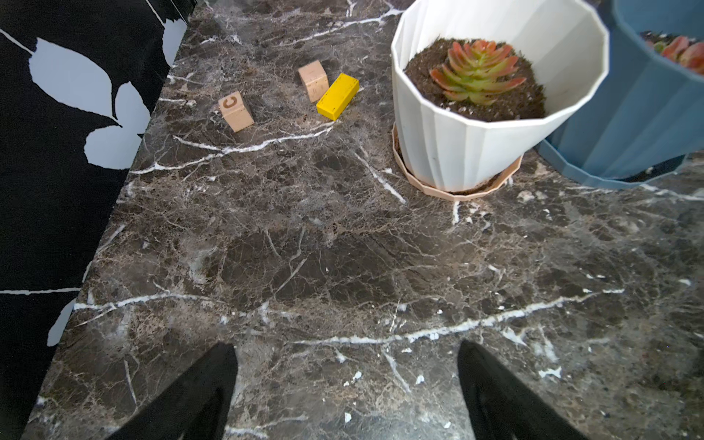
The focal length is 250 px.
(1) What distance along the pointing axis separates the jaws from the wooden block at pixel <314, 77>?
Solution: 286 millimeters
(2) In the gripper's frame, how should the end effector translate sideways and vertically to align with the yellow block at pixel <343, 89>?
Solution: 3 millimeters left; 78 millimeters up
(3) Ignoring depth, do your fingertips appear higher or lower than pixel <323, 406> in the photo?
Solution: Higher
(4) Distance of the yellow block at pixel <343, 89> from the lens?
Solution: 317 millimeters
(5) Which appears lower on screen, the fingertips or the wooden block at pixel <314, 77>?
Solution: The fingertips
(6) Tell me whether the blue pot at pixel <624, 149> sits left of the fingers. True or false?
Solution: False
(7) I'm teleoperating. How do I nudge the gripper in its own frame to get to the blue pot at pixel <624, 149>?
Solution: 228 millimeters right; 41 millimeters up; 139 millimeters forward
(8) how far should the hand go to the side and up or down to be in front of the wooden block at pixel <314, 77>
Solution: 40 millimeters left; 91 millimeters up
